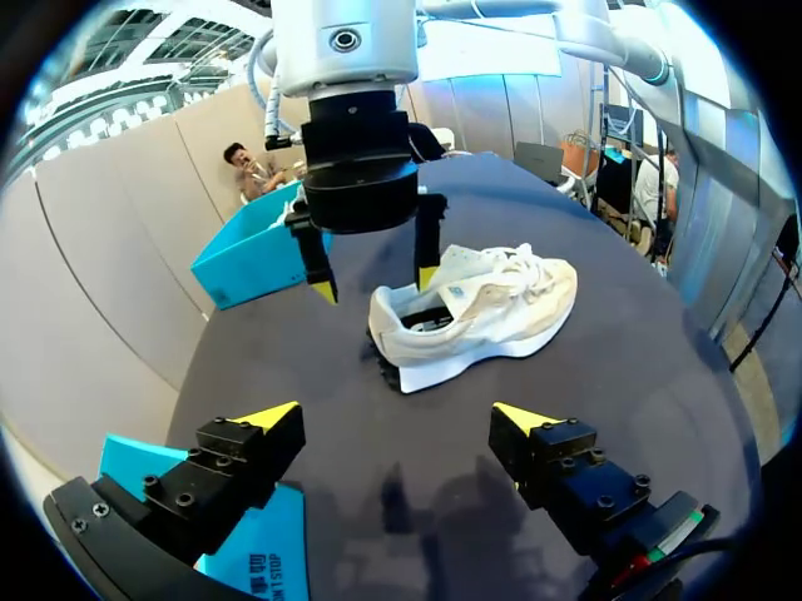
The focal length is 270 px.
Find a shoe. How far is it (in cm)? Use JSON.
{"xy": [494, 301], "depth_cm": 24.8}
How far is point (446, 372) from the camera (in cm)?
29.6
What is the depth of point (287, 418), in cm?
8.9
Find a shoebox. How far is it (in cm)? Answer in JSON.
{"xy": [248, 262], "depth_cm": 47.8}
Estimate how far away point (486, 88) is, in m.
1.520
